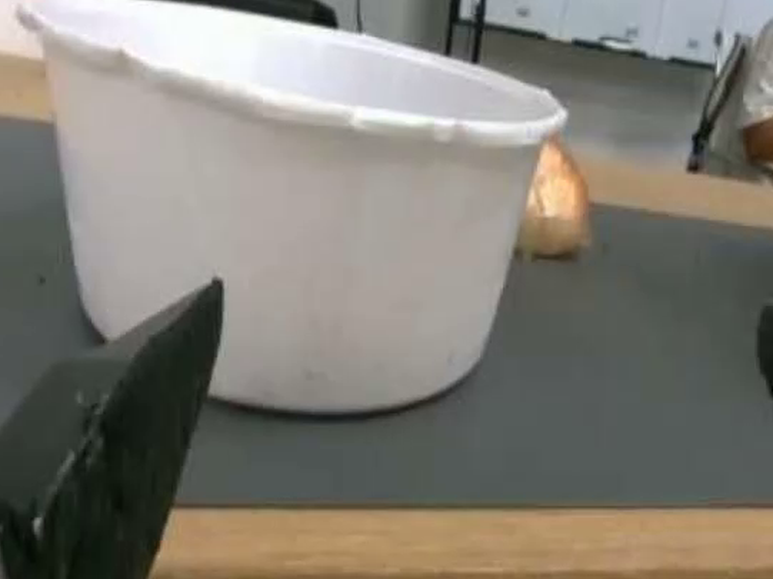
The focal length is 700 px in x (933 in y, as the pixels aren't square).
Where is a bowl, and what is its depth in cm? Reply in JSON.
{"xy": [290, 225], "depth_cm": 24.0}
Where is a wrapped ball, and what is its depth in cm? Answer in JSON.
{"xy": [556, 216], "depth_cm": 47.5}
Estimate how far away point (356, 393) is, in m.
0.281
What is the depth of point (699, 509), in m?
0.284
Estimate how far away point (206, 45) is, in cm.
39.1
